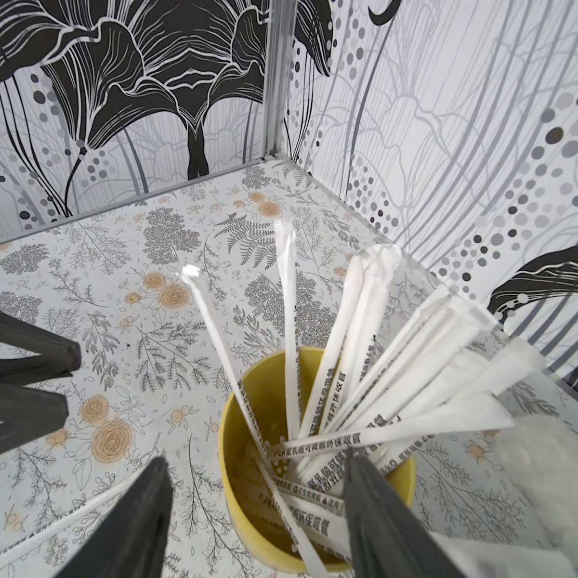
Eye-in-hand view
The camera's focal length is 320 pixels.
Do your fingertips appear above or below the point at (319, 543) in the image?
Above

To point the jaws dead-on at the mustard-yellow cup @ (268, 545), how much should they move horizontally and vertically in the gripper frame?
Right by 0.4 cm, down by 8.7 cm

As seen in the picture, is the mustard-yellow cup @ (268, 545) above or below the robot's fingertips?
Below

